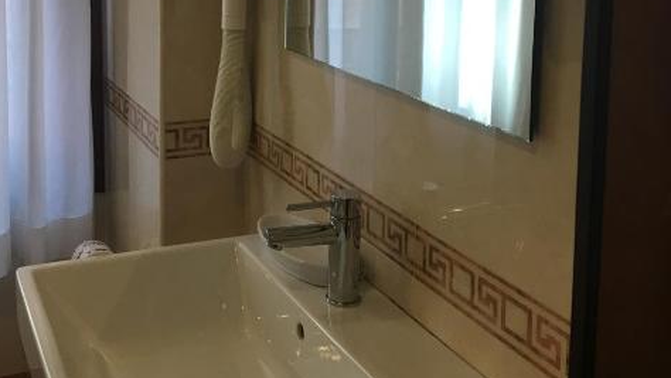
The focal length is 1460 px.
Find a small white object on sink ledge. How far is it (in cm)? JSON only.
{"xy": [297, 255], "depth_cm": 157.7}
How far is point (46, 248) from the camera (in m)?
2.225
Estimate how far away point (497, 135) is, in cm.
131.4
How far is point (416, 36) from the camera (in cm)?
143.7
